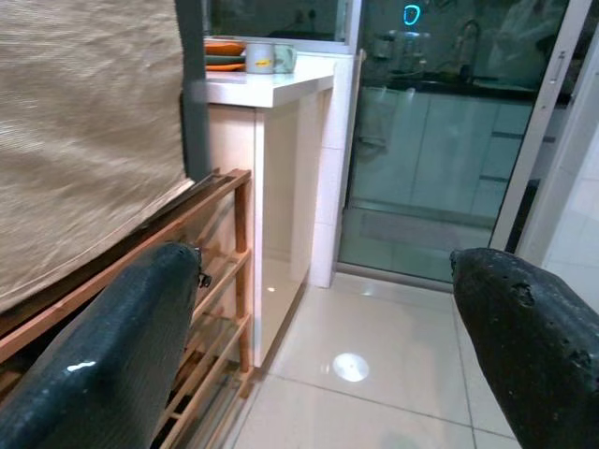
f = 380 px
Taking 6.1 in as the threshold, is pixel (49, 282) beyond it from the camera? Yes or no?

yes

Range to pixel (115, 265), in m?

0.432 m

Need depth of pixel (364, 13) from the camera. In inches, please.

45.7 in

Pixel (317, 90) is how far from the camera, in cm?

101.5 cm

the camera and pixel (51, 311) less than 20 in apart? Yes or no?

yes

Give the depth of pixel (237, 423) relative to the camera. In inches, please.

37.0 in

